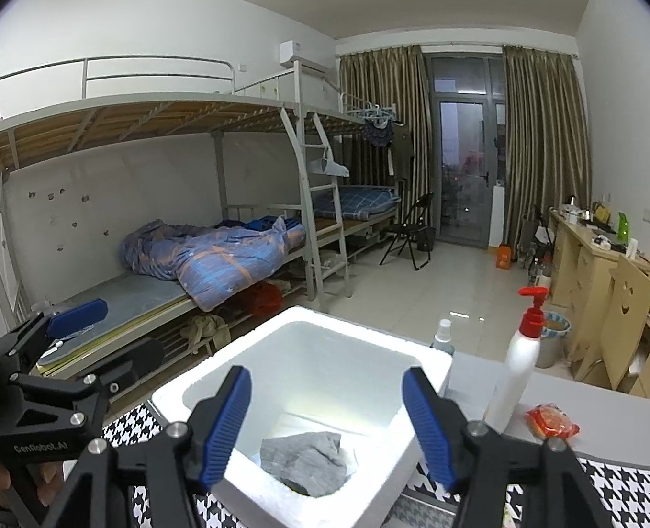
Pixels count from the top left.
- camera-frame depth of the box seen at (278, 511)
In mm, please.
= 101
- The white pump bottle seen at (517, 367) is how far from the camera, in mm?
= 242
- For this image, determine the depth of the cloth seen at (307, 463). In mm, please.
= 193
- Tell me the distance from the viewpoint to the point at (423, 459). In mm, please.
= 267
